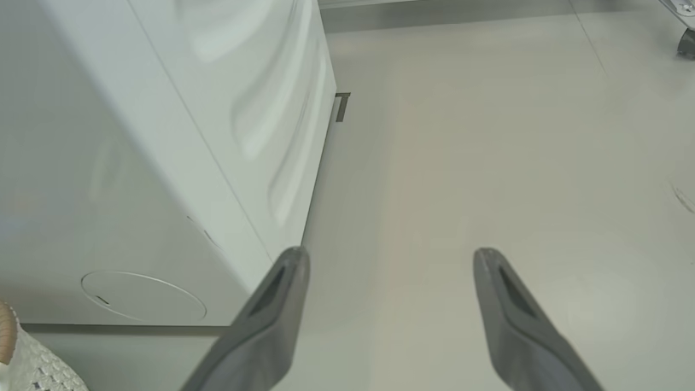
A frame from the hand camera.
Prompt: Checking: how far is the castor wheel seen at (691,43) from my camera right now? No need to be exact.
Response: approx. 65 centimeters

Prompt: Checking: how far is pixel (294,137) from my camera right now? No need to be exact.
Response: approx. 52 centimeters

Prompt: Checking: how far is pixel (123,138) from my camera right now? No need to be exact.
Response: approx. 25 centimeters

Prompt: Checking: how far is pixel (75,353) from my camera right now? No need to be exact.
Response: approx. 47 centimeters

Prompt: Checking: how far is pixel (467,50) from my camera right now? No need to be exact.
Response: approx. 80 centimeters

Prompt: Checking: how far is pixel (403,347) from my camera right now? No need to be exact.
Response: approx. 40 centimeters

